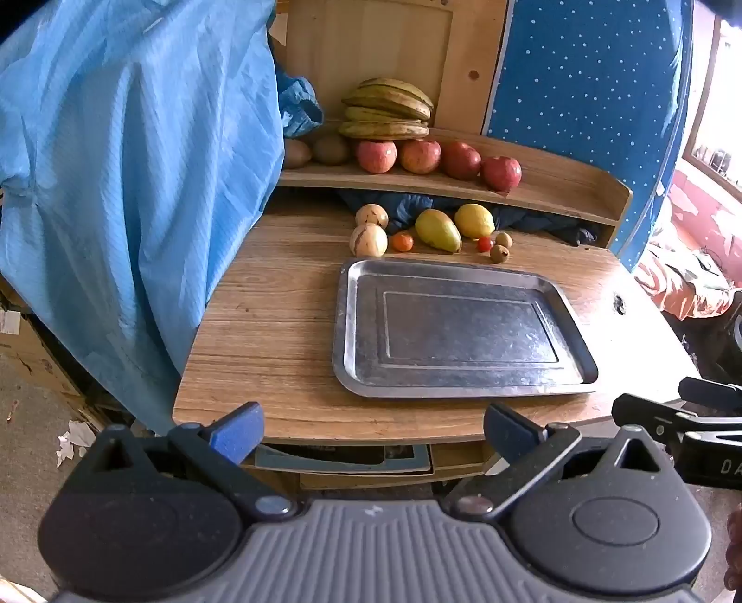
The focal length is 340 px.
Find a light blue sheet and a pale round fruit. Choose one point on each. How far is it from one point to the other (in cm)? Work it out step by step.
Light blue sheet: pixel (143, 145), depth ≈ 23.7 cm
Pale round fruit: pixel (369, 237), depth ≈ 42.5 cm
Gap across the image ≈ 22.0 cm
Depth gap = 42.5 − 23.7 = 18.8 cm
Straight-line distance = √(gap across the image² + depth gap²) = √(22.0² + 18.8²) = 28.9 cm
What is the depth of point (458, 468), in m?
0.407
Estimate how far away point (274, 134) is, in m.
0.409
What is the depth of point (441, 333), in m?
0.369
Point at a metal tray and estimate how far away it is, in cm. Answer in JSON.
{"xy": [418, 327], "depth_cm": 37.0}
